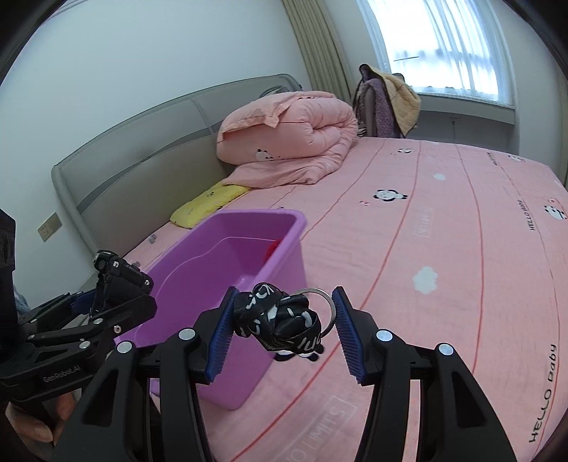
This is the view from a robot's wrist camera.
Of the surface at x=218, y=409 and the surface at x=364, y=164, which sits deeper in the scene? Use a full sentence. Of the surface at x=218, y=409 and the surface at x=364, y=164, the one with the larger depth is the surface at x=364, y=164.
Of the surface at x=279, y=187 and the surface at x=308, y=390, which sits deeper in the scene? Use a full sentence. Of the surface at x=279, y=187 and the surface at x=308, y=390, the one with the larger depth is the surface at x=279, y=187.
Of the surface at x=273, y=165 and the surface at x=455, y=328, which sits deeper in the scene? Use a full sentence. Of the surface at x=273, y=165 and the surface at x=455, y=328, the one with the larger depth is the surface at x=273, y=165.
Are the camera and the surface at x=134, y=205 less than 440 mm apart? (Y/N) N
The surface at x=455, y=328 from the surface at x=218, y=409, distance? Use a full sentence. Going straight from the surface at x=455, y=328 to the surface at x=218, y=409 covers 447 mm.
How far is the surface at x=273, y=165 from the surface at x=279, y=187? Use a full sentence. The surface at x=279, y=187 lies at a distance from the surface at x=273, y=165 of about 120 mm.
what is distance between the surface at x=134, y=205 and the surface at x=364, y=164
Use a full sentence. Between the surface at x=134, y=205 and the surface at x=364, y=164, the distance is 1189 mm.
